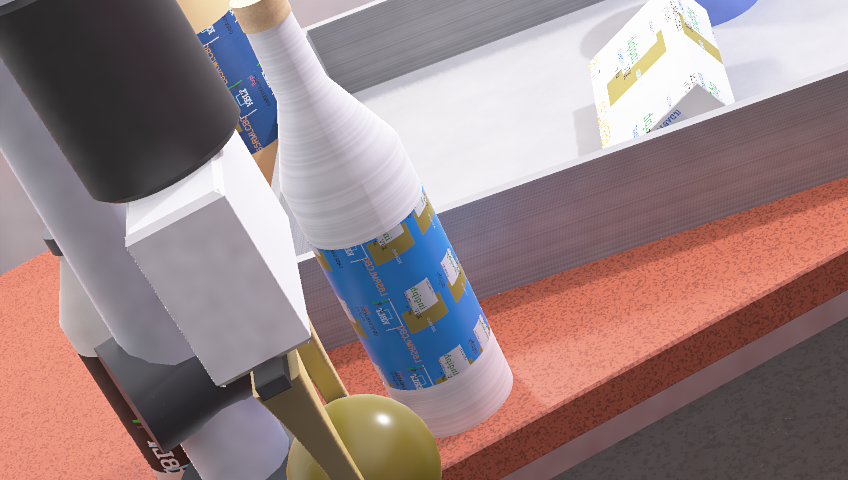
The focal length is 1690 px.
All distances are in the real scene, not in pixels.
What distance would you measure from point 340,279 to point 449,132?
0.404 metres

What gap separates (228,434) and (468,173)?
378 millimetres

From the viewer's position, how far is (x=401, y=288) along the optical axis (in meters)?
0.994

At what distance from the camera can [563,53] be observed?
1.416 m

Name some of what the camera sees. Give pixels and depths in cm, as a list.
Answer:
- box (658, 71): 118.7 cm

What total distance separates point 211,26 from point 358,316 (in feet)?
1.395

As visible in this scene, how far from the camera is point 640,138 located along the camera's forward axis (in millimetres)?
1102

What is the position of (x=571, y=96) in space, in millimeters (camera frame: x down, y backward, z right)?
(-114, -1348, 117)

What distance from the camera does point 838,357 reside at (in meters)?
1.923

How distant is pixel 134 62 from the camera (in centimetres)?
51.8

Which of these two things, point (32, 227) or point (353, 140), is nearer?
point (353, 140)

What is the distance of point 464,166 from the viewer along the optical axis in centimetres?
132.4

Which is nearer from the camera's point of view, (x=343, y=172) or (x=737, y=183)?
(x=343, y=172)

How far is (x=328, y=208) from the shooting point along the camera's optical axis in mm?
966

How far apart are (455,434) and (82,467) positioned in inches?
11.78

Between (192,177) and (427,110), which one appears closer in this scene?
(192,177)

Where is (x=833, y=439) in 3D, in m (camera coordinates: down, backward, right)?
(0.214, -1.817, 0.440)

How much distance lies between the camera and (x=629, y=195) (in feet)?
3.671
